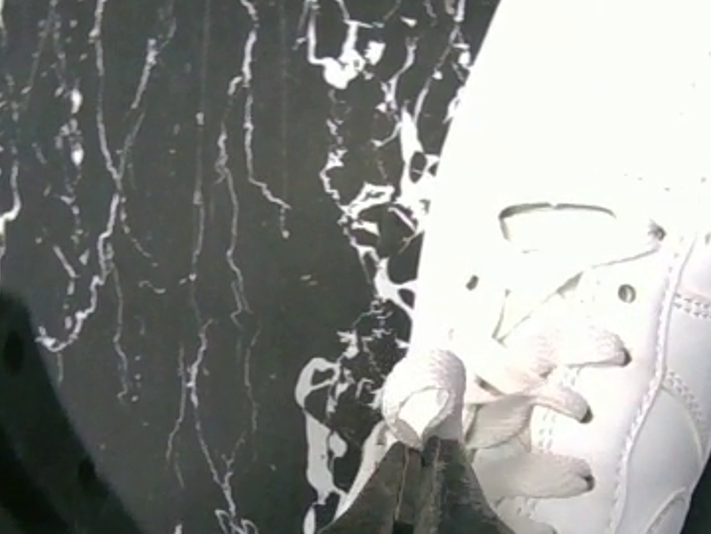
(1) Distance of the point at (708,99) from the lens (cm)?
Solution: 17.8 cm
(2) Depth ordering question: the point at (690,161) in front of the point at (269,471) relative to the camera? Return a boolean.
Solution: True
(3) Any idea how far the point at (708,99) is from the point at (334,190) (cm)?
Solution: 14.8 cm
(4) The point at (538,418) is less than 7.7 cm from camera, true? Return a boolean.
Solution: False
(5) Tell me how far into the scene the point at (457,360) sits, measured from the camera. Give it in cm.
Solution: 18.5 cm
